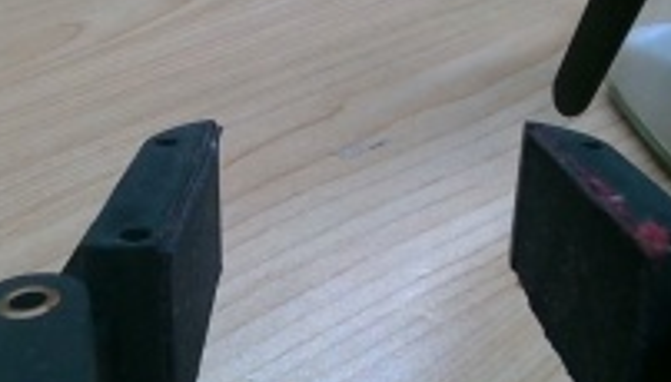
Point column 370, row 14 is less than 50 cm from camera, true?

yes

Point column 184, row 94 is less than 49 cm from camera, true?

yes

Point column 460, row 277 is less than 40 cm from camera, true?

yes

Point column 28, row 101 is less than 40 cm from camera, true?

yes

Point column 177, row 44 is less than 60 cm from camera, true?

yes

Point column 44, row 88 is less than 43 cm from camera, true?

yes

